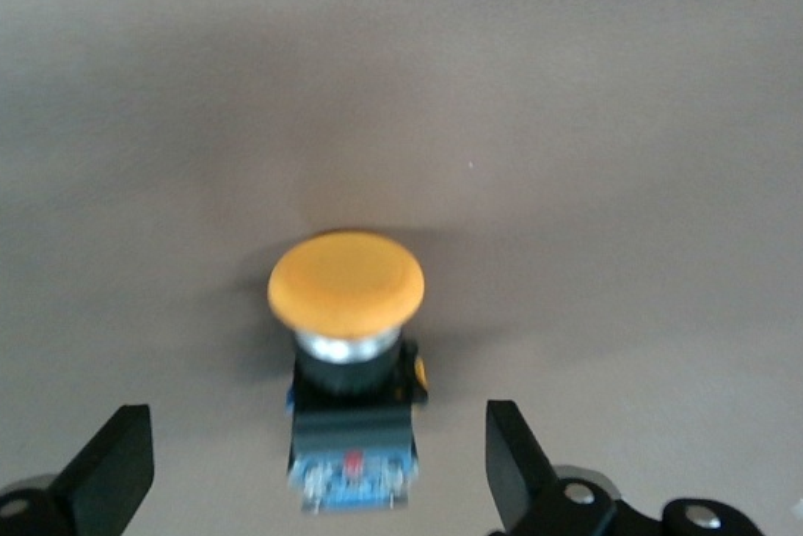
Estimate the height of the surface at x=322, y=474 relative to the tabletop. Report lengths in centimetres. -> It's 2.8 cm up.
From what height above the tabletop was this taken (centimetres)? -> The camera is at 13.8 cm.
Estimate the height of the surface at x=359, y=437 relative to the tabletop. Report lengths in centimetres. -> Its height is 2.8 cm.
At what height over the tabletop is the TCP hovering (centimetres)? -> The tips are 1.5 cm up.
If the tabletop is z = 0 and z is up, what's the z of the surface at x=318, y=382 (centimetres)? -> It's 2.3 cm up.
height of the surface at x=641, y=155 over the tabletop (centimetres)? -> It's 0.0 cm up.
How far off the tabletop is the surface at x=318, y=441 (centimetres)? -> It's 2.7 cm up.
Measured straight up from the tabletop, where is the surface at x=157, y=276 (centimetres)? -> Its height is 0.0 cm.
